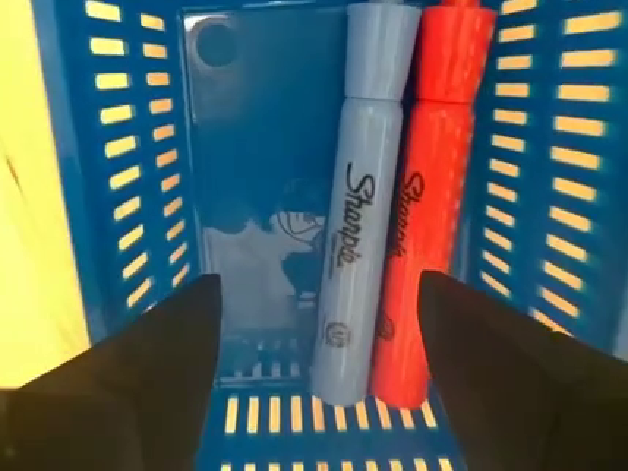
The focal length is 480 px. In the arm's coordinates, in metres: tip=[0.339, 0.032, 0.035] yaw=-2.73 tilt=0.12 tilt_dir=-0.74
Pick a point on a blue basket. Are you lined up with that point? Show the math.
Blue basket: at (191, 31)
Where the gripper would land: (315, 235)
Gap right in the picture ≈ -0.037 m
Gap up in the picture ≈ 0.061 m
Picture right, in the arm's axes = (cos(yaw), sin(yaw)) = (cos(-2.73), sin(-2.73)) = (-0.916, -0.400)
Picture up, in the arm's axes = (-sin(yaw), cos(yaw)) = (0.400, -0.916)
Move = gap right × picture right + gap up × picture up = -0.037 × (-0.916, -0.400) + 0.061 × (0.400, -0.916) = (0.058, -0.041) m
Goal = tip + move = (0.339, 0.032) + (0.058, -0.041) = (0.397, -0.009) m
Distance to move = √(0.058² + (-0.041)²) = 0.071 m
Lined up (within 0.02 m)? 0.071 ≥ 0.02, so no
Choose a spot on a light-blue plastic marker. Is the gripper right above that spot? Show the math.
Light-blue plastic marker: at (384, 19)
Where the gripper would land: (315, 235)
Gap right in the picture ≈ 0.015 m
Gap up in the picture ≈ 0.062 m
Picture right, in the arm's axes = (cos(yaw), sin(yaw)) = (cos(-2.73), sin(-2.73)) = (-0.916, -0.400)
Picture up, in the arm's axes = (-sin(yaw), cos(yaw)) = (0.400, -0.916)
Move = gap right × picture right + gap up × picture up = 0.015 × (-0.916, -0.400) + 0.062 × (0.400, -0.916) = (0.011, -0.063) m
Goal = tip + move = (0.339, 0.032) + (0.011, -0.063) = (0.350, -0.031) m
Distance to move = √(0.011² + (-0.063)²) = 0.064 m
Lined up (within 0.02 m)? 0.064 ≥ 0.02, so no
